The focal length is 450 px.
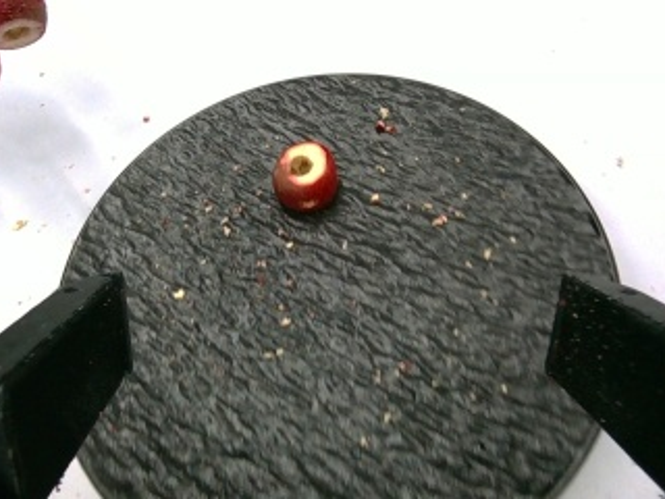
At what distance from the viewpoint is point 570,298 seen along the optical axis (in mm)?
89

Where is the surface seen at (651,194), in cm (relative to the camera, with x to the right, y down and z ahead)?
(13.2, -2.3, 19.8)

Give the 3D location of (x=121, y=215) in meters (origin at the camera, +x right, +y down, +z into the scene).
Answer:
(-0.096, -0.016, 0.199)

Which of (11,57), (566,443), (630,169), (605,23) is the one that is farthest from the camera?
(11,57)

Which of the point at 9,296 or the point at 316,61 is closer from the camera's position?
the point at 9,296

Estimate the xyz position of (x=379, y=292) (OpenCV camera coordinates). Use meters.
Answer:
(0.018, 0.017, 0.178)

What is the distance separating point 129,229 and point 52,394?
0.147 m

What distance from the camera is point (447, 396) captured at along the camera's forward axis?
15.3 centimetres

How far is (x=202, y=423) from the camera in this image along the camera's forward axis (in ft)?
0.511

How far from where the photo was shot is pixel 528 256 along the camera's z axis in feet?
0.563

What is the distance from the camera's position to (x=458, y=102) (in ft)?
0.677

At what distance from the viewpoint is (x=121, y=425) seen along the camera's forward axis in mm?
152

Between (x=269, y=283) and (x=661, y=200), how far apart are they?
165mm

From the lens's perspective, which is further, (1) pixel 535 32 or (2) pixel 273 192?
(1) pixel 535 32

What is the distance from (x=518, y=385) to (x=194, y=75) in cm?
24.3

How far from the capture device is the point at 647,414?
0.245 feet

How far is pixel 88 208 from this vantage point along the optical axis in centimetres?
22.8

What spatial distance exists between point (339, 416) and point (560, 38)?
229 millimetres

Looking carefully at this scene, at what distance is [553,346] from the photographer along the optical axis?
9.4 cm

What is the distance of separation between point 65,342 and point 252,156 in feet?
0.526

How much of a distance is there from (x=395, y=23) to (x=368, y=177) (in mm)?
127

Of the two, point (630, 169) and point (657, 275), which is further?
point (630, 169)

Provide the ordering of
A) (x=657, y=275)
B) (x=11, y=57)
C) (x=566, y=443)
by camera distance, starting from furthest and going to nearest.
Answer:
(x=11, y=57)
(x=657, y=275)
(x=566, y=443)
